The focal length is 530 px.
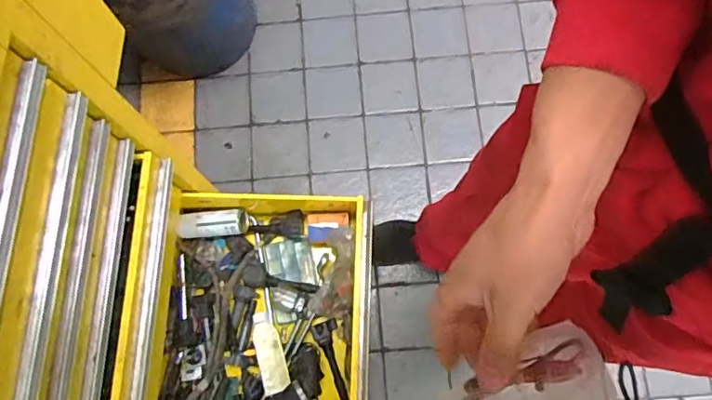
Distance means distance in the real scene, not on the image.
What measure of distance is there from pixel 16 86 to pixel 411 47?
1191 mm

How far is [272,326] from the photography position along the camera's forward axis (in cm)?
112.1

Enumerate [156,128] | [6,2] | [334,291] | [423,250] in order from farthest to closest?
[156,128] → [423,250] → [334,291] → [6,2]

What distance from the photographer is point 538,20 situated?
155.6 centimetres

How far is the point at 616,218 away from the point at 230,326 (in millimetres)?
883

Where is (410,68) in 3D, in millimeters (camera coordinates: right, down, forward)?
(159, -383, 1542)

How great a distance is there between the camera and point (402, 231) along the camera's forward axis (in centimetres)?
141.2

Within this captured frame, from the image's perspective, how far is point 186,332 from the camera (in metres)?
1.099

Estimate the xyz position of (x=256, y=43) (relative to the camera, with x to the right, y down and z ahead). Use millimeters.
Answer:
(-296, -464, 1567)

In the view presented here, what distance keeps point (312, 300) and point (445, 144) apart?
632 millimetres

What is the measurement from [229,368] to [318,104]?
30.21 inches

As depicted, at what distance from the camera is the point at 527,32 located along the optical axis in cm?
155.1

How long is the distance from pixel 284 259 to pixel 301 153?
0.413 m

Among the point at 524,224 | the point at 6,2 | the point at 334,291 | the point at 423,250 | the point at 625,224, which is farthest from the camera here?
the point at 423,250

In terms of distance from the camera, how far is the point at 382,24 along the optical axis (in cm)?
157.8

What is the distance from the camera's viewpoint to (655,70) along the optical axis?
0.331 metres

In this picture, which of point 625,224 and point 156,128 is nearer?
point 625,224

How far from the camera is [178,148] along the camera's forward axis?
146.4cm

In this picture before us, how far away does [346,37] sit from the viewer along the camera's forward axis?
1.565 m

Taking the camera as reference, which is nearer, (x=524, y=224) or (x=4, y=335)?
(x=524, y=224)

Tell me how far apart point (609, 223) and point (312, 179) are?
3.549 ft

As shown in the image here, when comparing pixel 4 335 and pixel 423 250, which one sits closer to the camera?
pixel 4 335

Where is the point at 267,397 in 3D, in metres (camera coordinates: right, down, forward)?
(-0.178, 0.397, 1.062)
